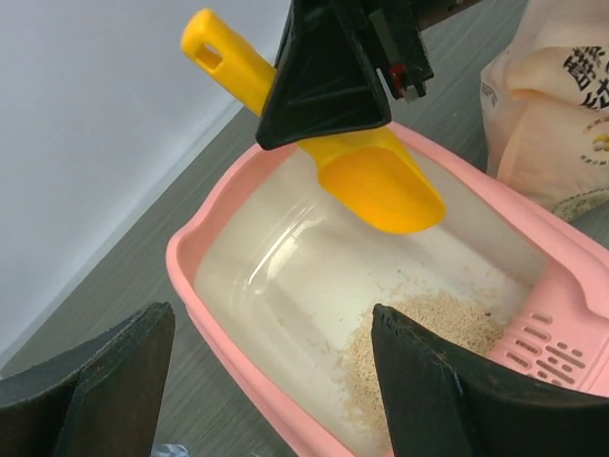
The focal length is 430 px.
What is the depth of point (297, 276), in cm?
50.7
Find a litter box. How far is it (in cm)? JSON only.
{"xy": [276, 269], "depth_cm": 52.0}
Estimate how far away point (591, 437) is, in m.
0.049
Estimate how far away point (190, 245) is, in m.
0.410
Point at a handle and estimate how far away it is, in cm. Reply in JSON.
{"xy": [210, 43], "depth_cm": 22.2}
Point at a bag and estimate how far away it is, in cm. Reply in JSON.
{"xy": [558, 87], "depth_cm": 27.4}
